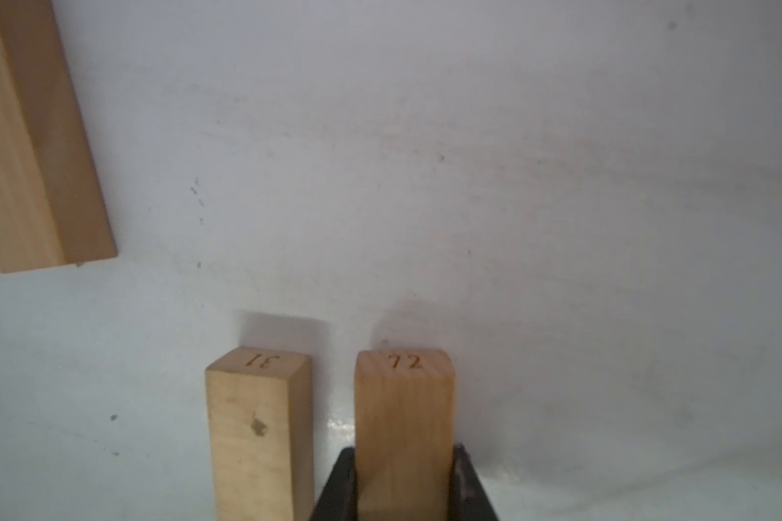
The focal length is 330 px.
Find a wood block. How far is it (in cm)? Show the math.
Location: (259, 388)
Opposite edges: (213, 468), (312, 466)
Apparent size = √((312 − 213)² + (468 − 466)²) = 99 px
Real size ≈ 2.7 cm
Distance = focal length × real size / apparent size = 330 × 2.7 / 99 = 9.0 cm
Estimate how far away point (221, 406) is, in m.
0.089
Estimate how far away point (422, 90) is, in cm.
8.1
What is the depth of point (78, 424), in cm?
11.8
